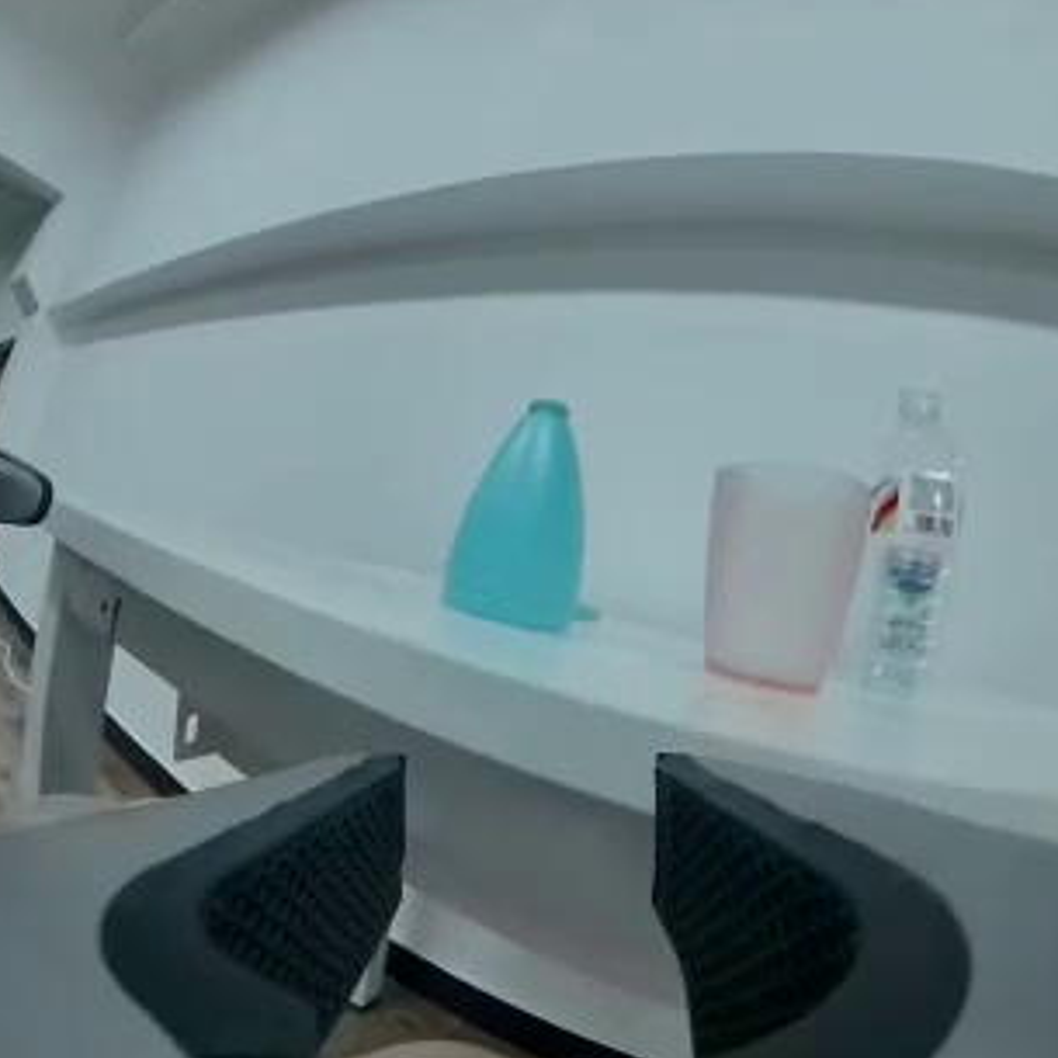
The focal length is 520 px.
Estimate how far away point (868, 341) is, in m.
0.710
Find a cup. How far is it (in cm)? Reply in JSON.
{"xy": [789, 525], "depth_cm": 22.2}
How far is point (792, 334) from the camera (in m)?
0.762
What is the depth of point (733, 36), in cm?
76.3
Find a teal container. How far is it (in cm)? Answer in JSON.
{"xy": [518, 549], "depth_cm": 29.5}
